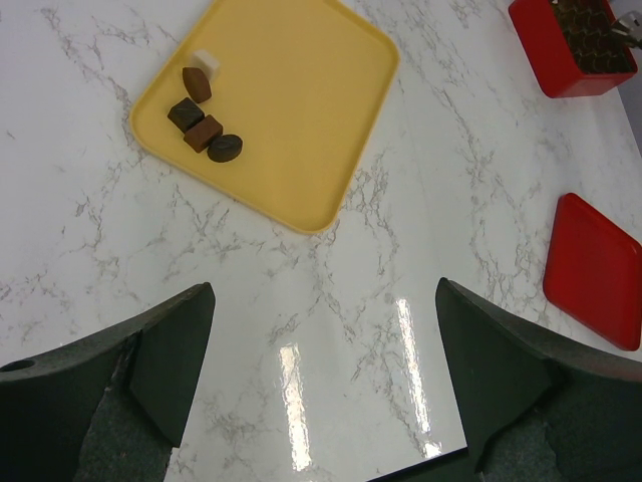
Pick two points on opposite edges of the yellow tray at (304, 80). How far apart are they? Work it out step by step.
Physical size ≈ 22.3 cm
Opposite edges: (182, 43), (366, 143)
Size in pixels = √((366 − 182)² + (143 − 43)²) = 209 px
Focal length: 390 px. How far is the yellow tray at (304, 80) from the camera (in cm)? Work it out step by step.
Depth = focal length × physical size / size in pixels = 390 × 22.3 / 209 = 41.6 cm
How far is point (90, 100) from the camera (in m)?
0.359
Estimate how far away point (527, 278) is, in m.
0.519
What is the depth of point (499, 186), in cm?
54.2
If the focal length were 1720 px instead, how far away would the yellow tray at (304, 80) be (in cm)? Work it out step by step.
Depth = focal length × physical size / size in pixels = 1720 × 22.3 / 209 = 183.5 cm
